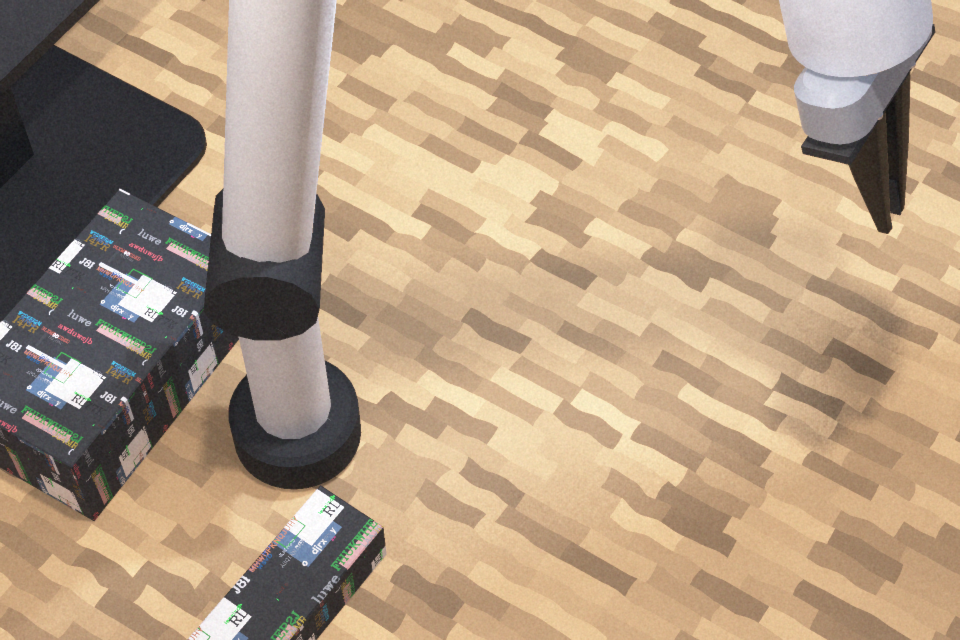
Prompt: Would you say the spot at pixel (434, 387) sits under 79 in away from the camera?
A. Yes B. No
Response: A

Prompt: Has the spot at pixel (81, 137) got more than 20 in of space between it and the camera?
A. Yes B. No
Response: A

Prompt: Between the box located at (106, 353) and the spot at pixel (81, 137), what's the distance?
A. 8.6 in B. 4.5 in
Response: A

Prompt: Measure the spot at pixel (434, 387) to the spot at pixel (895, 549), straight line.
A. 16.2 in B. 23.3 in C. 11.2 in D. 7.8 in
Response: C

